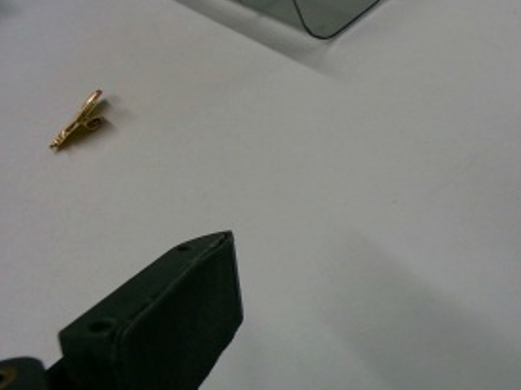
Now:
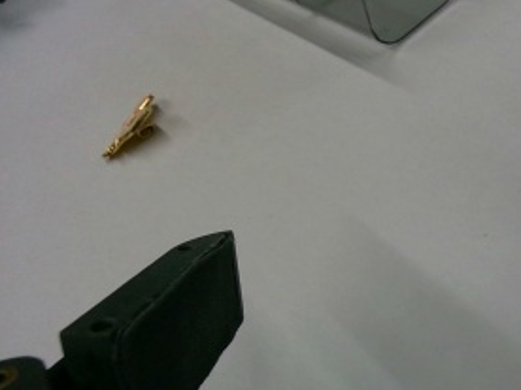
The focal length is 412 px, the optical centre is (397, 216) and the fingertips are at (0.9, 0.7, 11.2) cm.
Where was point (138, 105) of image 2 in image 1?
[86, 99]
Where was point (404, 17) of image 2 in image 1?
[338, 15]
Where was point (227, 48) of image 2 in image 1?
[175, 46]
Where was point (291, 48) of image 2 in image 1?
[235, 45]
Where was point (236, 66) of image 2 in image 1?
[183, 63]
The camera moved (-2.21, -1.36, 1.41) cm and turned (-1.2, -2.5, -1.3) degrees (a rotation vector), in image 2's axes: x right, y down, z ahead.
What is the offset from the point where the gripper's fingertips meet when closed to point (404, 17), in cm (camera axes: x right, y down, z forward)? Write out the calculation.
Same point in image 1: (338, 15)
Lens distortion: small
Without the rotation = (338, 15) rotated by (1.2, 2.5, 1.3) degrees = (360, 4)
Disparity in x = 360 - 404 = -44 px
Pixels from centre = 360 - 397 = -37 px
Depth = (focal length × move right - pixels from centre × move ahead) / disparity = (412 × (-2.21) - (-37) × 1.41) / (-44) = (-910.52 - (-52.17)) / (-44) = -858.35 / (-44) = 19.5 cm
Right of the camera = (x - centre x) × depth / focal length = (404 - 397) × 19.5 / 412 = 0.3 cm
Down from the camera = (y - centre y) × depth / focal length = (17 - 216) × 19.5 / 412 = -9.4 cm
From the fingertips = (right, down, depth) - fingertips = (0.3, -9.4, 19.5) - (0.9, 0.7, 11.2) = (-0.6, -10.1, 8.3) cm
Between the fingers? no
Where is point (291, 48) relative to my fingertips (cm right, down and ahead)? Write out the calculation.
Same point in image 1: (235, 45)
Lens distortion: small
Without the rotation = (235, 45) rotated by (1.2, 2.5, 1.3) degrees = (258, 34)
Disparity in x = 258 - 291 = -33 px
Pixels from centre = 258 - 397 = -139 px
Depth = (focal length × move right - pixels from centre × move ahead) / disparity = (412 × (-2.21) - (-139) × 1.41) / (-33) = (-910.52 - (-195.99)) / (-33) = -714.53 / (-33) = 21.7 cm
Right of the camera = (x - centre x) × depth / focal length = (291 - 397) × 21.7 / 412 = -5.6 cm
Down from the camera = (y - centre y) × depth / focal length = (48 - 216) × 21.7 / 412 = -8.8 cm
From the fingertips = (right, down, depth) - fingertips = (-5.6, -8.8, 21.7) - (0.9, 0.7, 11.2) = (-6.5, -9.5, 10.5) cm
Between the fingers? no
